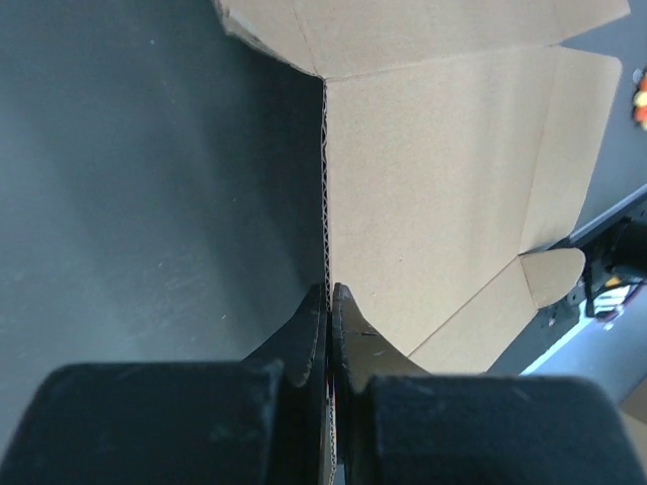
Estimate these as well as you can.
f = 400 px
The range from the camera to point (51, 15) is 17.0 cm.
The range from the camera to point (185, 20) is 19.5 cm.
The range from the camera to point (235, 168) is 22.4 cm.
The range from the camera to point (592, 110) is 36.0 cm.
